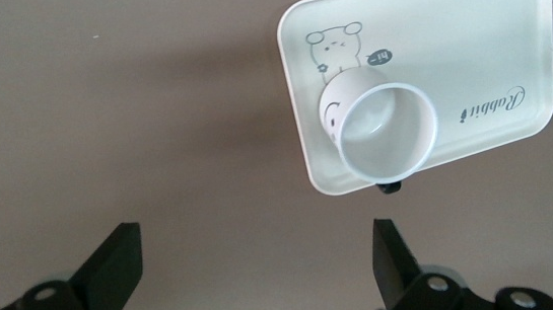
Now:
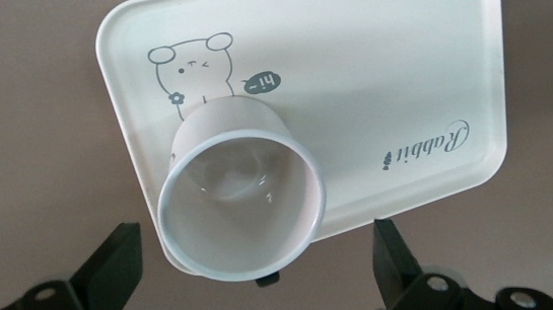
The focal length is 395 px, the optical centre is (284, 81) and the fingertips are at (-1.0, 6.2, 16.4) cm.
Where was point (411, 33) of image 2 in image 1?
[484, 22]
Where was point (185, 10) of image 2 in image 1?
[332, 7]
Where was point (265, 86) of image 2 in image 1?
[381, 60]
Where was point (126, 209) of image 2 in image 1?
[282, 147]
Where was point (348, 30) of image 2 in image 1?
[439, 20]
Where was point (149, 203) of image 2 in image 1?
[303, 141]
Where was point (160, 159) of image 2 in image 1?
[309, 111]
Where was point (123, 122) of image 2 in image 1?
[290, 84]
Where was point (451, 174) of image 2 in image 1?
[510, 127]
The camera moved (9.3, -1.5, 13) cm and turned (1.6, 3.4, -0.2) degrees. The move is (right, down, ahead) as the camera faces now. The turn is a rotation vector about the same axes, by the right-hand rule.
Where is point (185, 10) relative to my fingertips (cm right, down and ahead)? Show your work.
In image 1: (332, 7)
Lens distortion: small
Corrected for the turn = (332, 7) rotated by (-1.6, -3.4, 0.2) degrees = (308, 19)
Shift in x = 308 - 185 = 123 px
Pixels from centre = 308 - 284 = 24 px
Depth = (focal length * move right - pixels from centre * move ahead) / shift = (395 * 9.3 - 24 * 13) / 123 = (3673.5 - 312) / 123 = 3361.5 / 123 = 27.3 cm
Right of the camera = (x - centre x) * depth / focal length = (185 - 284) * 27.3 / 395 = -6.8 cm
Down from the camera = (y - centre y) * depth / focal length = (10 - 81) * 27.3 / 395 = -4.9 cm
From the fingertips = (right, down, depth) - fingertips = (-6.8, -4.9, 27.3) - (-1.0, 6.2, 16.4) = (-5.8, -11.1, 10.9) cm
Would the fingertips close on that exact spot? no
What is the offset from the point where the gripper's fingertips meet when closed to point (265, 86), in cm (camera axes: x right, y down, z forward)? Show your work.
In image 1: (381, 60)
Lens distortion: small
Corrected for the turn = (381, 60) rotated by (-1.6, -3.4, 0.2) degrees = (356, 72)
Shift in x = 356 - 265 = 91 px
Pixels from centre = 356 - 284 = 72 px
Depth = (focal length * move right - pixels from centre * move ahead) / shift = (395 * 9.3 - 72 * 13) / 91 = (3673.5 - 936) / 91 = 2737.5 / 91 = 30.1 cm
Right of the camera = (x - centre x) * depth / focal length = (265 - 284) * 30.1 / 395 = -1.4 cm
Down from the camera = (y - centre y) * depth / focal length = (86 - 81) * 30.1 / 395 = 0.4 cm
From the fingertips = (right, down, depth) - fingertips = (-1.4, 0.4, 30.1) - (-1.0, 6.2, 16.4) = (-0.4, -5.8, 13.7) cm
Would the fingertips close on that exact spot? no
